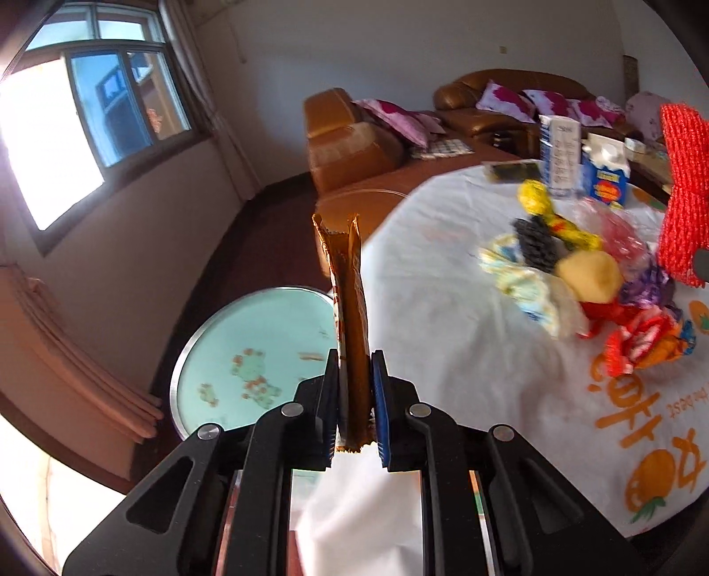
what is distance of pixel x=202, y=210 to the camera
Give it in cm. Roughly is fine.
168 cm
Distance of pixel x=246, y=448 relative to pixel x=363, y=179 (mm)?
1224 mm
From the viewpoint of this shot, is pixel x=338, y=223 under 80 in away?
yes
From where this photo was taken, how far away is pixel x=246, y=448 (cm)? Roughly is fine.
7 cm
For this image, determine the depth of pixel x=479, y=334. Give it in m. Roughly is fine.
0.20 m
